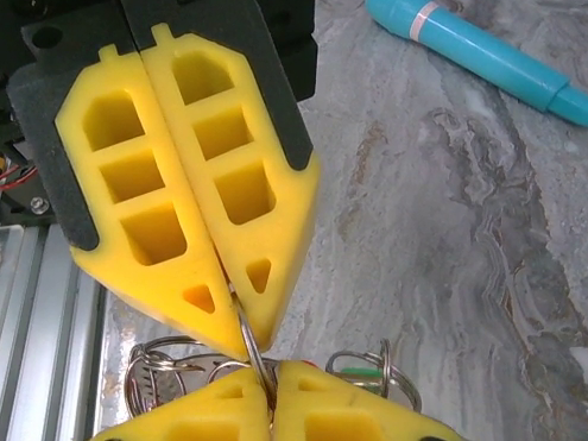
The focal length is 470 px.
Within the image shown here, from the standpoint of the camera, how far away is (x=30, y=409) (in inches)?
10.59

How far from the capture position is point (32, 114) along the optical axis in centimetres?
8.5

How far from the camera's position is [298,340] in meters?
0.291

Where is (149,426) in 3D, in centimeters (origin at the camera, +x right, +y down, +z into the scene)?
(-2.1, 3.0, 6.8)

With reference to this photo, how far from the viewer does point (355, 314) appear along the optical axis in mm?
301

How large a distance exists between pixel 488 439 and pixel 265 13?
0.815 feet

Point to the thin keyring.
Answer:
(252, 359)

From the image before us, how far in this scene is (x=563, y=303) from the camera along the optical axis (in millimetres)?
304

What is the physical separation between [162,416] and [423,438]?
0.126ft

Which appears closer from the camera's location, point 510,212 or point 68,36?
point 68,36

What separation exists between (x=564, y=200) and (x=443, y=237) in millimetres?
99

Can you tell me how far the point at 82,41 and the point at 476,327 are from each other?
0.277 meters

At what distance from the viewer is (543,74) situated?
0.385m

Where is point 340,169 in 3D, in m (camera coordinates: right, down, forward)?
(0.036, -0.041, 0.370)

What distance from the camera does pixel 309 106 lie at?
413 mm

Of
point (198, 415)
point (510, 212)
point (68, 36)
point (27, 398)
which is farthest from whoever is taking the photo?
point (510, 212)

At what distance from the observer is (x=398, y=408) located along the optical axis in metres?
0.073

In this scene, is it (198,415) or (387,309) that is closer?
(198,415)
